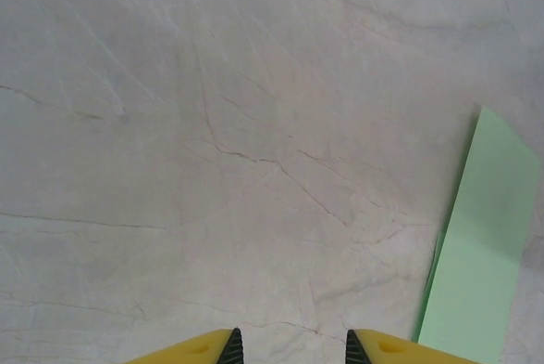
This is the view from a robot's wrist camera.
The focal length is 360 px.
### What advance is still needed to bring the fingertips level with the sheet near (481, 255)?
roughly 17.1 centimetres

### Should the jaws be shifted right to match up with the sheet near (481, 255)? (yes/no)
yes

